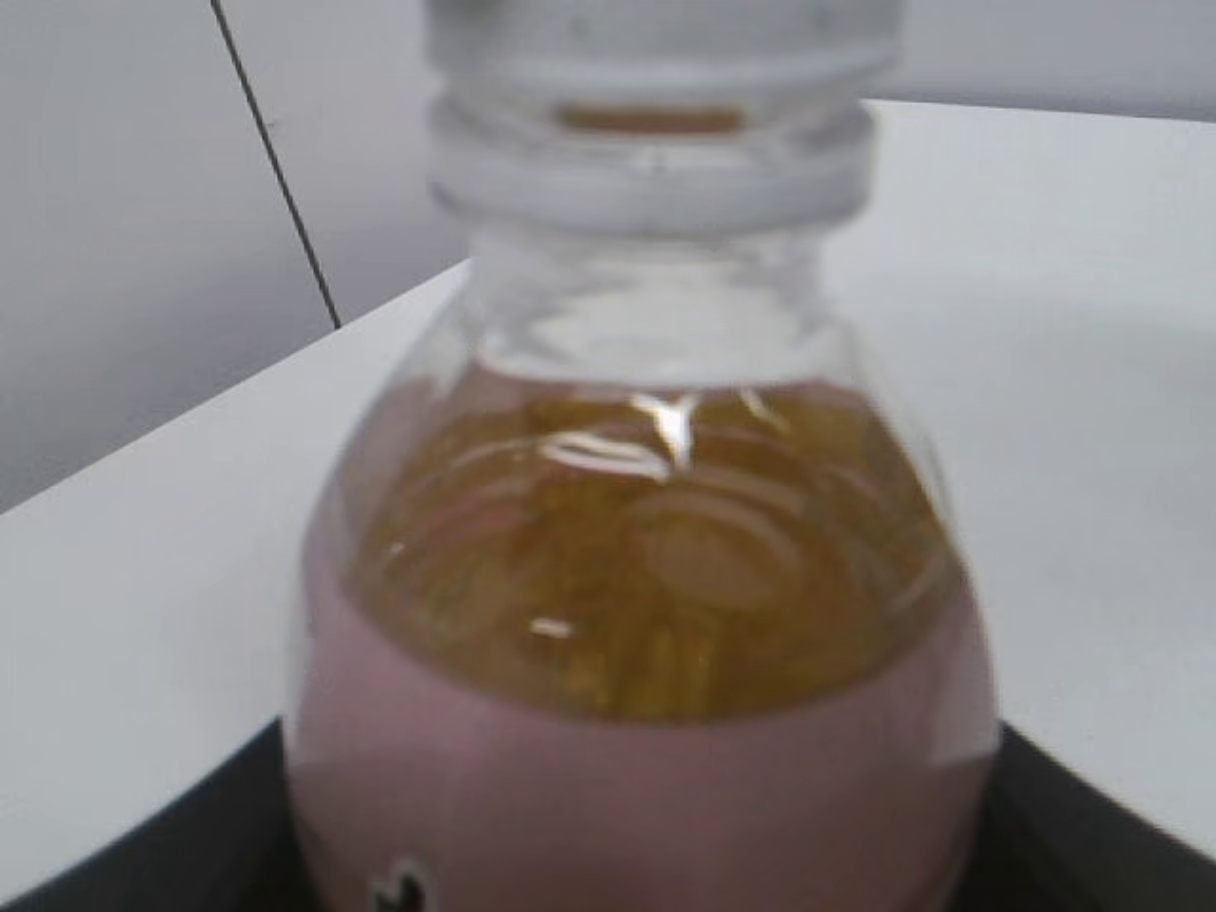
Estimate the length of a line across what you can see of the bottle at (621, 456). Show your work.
Physical size ≈ 24.5 cm
Edges: (344, 456), (930, 456)
Size in pixels = 930 − 344 = 586 px
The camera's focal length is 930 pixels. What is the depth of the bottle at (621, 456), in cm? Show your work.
Distance = focal length × physical size ÷ size in pixels = 930 × 24.5 ÷ 586 = 38.9 cm
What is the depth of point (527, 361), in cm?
45.2
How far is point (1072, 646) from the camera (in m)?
0.270
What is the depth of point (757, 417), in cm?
38.7
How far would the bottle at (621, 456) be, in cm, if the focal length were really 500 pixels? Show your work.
Distance = focal length × physical size ÷ size in pixels = 500 × 24.5 ÷ 586 = 20.9 cm
